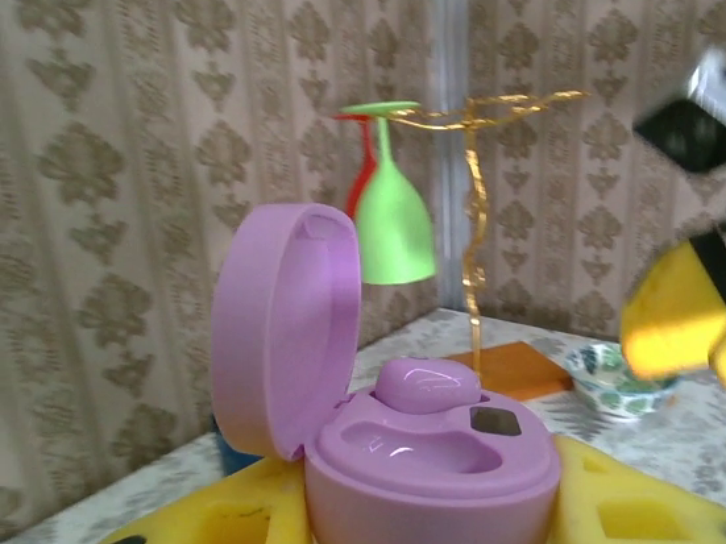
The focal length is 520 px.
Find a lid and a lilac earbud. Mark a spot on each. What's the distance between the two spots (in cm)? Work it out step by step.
Lid: at (285, 315), depth ≈ 8.6 cm
Lilac earbud: at (414, 385), depth ≈ 9.3 cm
Difference across the image ≈ 2.5 cm
Depth difference = 9.3 - 8.6 = 0.7 cm
Straight-line distance = √(difference across the image² + depth difference²) = √(2.5² + 0.7²) = 2.6 cm
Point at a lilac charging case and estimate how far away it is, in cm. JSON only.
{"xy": [431, 506], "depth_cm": 6.1}
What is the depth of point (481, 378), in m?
0.634
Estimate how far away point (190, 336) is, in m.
0.551
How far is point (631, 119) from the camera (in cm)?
72.2
